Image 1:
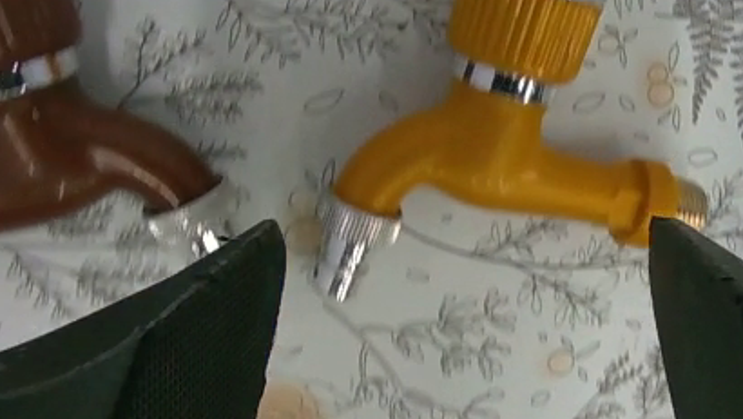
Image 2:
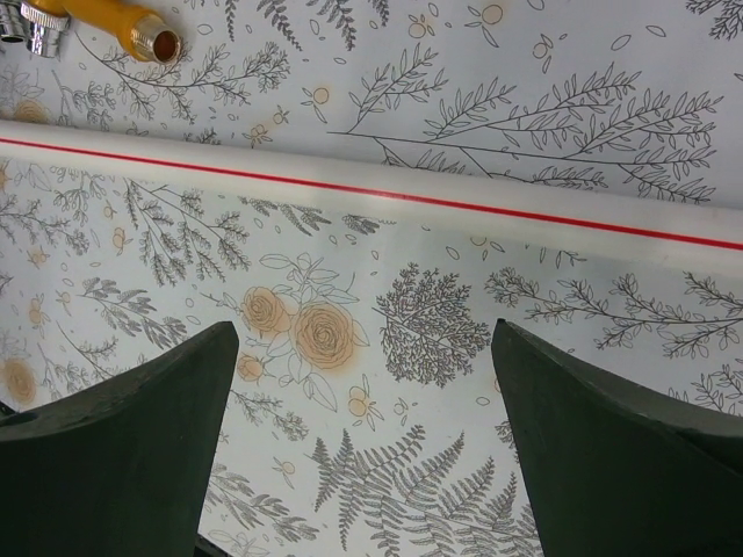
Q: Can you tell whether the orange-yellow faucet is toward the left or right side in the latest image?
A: Left.
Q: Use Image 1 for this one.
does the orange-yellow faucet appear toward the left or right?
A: Right.
